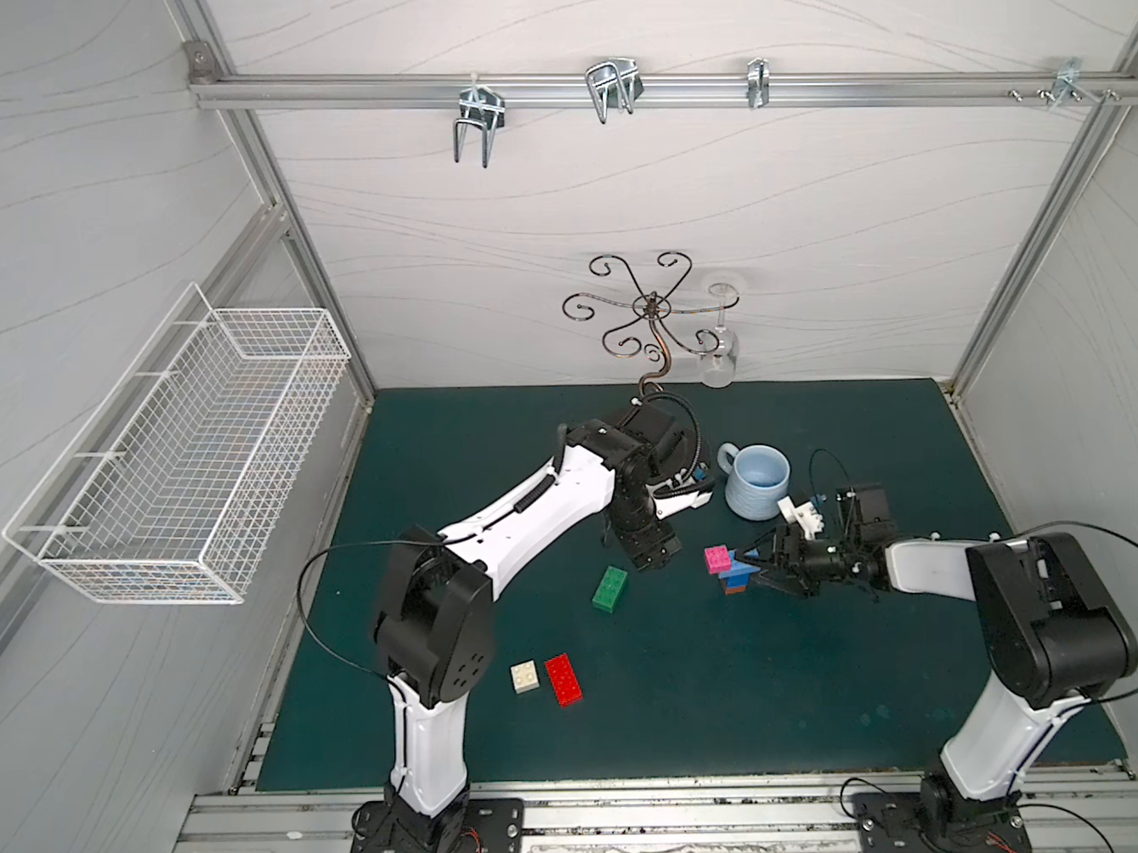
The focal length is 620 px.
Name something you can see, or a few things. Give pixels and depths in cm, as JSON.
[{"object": "red lego brick", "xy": [567, 687], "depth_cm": 84.9}, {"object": "cream square lego brick", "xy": [525, 677], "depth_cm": 85.8}, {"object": "metal single hook", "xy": [758, 91], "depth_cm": 79.5}, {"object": "aluminium cross rail", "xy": [205, 90], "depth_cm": 78.3}, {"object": "clear wine glass", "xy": [719, 359], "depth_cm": 101.5}, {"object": "metal bracket hook", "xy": [1068, 82], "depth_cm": 78.5}]
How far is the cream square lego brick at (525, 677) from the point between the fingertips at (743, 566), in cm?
34.9
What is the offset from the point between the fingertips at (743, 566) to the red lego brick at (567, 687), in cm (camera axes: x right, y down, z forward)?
-25.3, 15.0, -8.2
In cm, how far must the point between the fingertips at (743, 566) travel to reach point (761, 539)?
6.7
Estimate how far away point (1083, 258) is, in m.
0.946
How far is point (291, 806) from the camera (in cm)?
77.4
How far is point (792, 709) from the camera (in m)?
0.849
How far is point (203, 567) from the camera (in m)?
0.553
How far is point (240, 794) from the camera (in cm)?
79.9
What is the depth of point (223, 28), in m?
0.789
